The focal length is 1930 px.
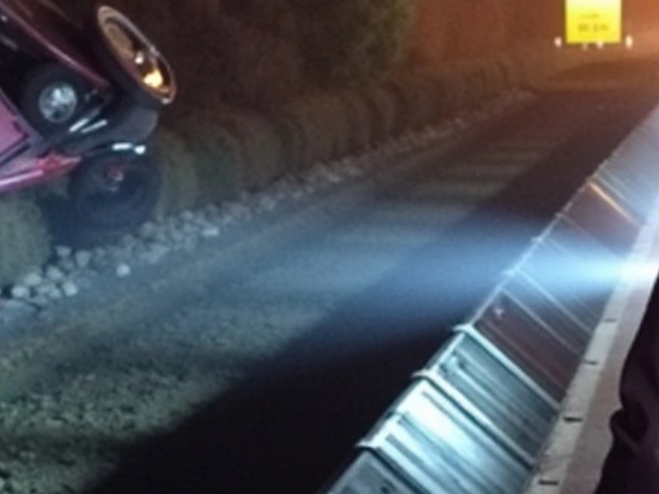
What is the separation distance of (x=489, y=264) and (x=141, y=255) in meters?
2.91

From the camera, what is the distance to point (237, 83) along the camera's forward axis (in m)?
22.6

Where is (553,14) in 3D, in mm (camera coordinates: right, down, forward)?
(7170, -7458, 62771)

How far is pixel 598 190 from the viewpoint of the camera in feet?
58.5

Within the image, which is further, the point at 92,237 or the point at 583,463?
the point at 92,237

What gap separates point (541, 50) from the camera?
5395 cm

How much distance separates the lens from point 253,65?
2306 cm

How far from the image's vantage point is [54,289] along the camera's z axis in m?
14.2

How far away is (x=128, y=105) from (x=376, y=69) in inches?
570

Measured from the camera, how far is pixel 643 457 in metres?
3.15

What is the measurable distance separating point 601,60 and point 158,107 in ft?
150

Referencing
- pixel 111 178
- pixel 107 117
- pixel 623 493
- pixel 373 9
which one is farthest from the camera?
pixel 373 9

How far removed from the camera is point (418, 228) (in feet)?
62.0

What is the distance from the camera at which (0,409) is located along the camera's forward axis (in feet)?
34.4

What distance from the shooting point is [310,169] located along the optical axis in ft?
77.7

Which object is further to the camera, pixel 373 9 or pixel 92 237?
pixel 373 9

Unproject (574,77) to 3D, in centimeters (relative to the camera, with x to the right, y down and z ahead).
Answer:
(640, -444, 5117)

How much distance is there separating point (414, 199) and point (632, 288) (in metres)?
7.02

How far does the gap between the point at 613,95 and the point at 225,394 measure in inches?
1276

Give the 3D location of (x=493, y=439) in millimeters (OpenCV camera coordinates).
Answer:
(754, 886, 8896)

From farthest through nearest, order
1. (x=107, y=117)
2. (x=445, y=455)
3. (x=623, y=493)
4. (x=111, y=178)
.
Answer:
1. (x=111, y=178)
2. (x=107, y=117)
3. (x=445, y=455)
4. (x=623, y=493)

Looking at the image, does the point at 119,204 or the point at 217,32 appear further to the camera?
the point at 217,32

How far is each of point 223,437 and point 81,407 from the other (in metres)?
1.03
